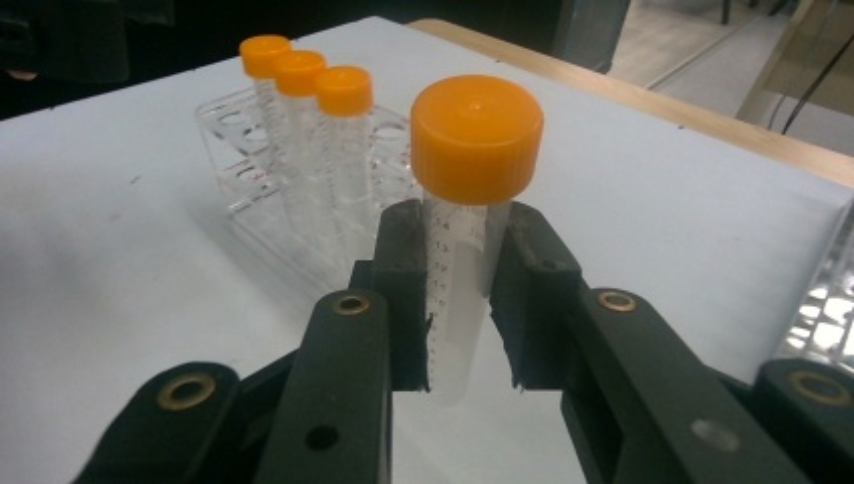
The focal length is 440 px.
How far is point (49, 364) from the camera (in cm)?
20.7
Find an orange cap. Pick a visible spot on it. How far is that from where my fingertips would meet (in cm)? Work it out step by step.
Where the fingertips would meet: at (461, 267), depth ≈ 11.2 cm
Orange cap: at (476, 113), depth ≈ 6.0 cm
Forward = object depth - fingertip depth = 6.0 - 11.2 = -5.2 cm
Right of the fingertips ≈ -0.2 cm
Down from the fingertips ≈ -2.4 cm
Straight-line distance = √(forward² + right² + down²) = √((-5.2)² + (-0.2)² + (-2.4)²) = 5.7 cm
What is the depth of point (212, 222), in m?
0.281
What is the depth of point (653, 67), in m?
2.250
